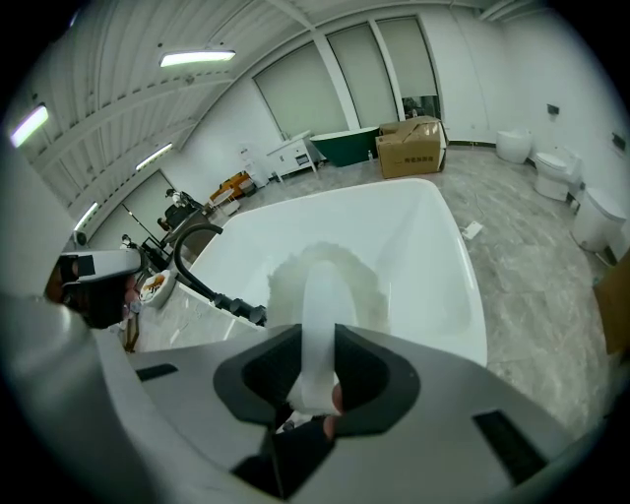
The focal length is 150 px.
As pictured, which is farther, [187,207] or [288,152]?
[187,207]

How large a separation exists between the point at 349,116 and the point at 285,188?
1995 millimetres

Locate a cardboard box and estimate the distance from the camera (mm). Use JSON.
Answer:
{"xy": [412, 146], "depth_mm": 1302}

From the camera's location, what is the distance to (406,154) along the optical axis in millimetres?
1406

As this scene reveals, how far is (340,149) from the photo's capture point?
2.291m

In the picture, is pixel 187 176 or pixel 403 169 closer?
pixel 403 169

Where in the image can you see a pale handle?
[320, 316]

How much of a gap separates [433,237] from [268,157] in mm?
3675

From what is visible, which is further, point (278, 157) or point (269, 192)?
point (269, 192)

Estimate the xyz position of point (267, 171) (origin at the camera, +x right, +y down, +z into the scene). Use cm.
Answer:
(-144.8, -231.1, 379.8)

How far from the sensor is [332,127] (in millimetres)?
2617

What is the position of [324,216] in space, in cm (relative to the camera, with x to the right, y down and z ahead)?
(3.6, -21.7, 85.6)

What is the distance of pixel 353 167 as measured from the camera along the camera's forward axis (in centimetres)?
233.9

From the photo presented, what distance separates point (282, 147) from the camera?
2743 mm

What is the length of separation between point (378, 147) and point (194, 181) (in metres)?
6.657

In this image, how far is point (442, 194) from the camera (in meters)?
1.200

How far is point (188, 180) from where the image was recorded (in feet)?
15.064

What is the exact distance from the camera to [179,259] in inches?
14.74

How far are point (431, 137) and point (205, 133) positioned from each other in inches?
218.94
